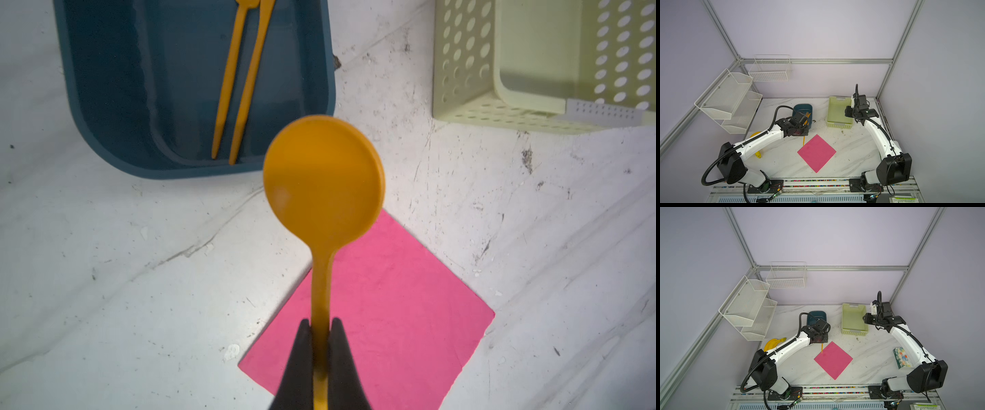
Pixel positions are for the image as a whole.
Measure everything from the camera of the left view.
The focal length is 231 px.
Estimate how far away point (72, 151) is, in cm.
19.4
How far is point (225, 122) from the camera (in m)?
0.209
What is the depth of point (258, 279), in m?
0.220
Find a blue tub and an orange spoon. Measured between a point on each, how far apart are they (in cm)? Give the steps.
Blue tub: pixel (92, 105), depth ≈ 14.6 cm
Orange spoon: pixel (323, 178), depth ≈ 7.6 cm
Difference across the image ≈ 15.5 cm
Depth difference = 14.6 − 7.6 = 7.0 cm
Distance = √(difference across the image² + depth difference²) = √(15.5² + 7.0²) = 17.0 cm
